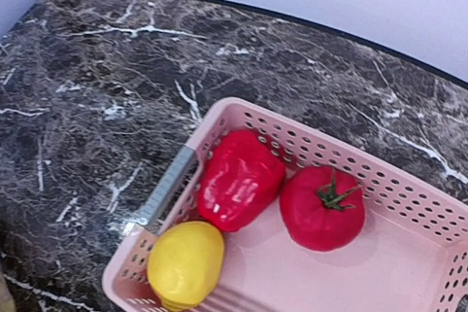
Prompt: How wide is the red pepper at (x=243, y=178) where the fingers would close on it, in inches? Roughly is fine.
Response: 3 in.

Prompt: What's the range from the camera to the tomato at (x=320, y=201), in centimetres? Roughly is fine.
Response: 27 cm.

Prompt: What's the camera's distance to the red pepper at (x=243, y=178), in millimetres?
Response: 291 mm.

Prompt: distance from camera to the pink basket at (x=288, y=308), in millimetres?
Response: 300 mm.

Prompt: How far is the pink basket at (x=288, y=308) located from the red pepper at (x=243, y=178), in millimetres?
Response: 133 mm.

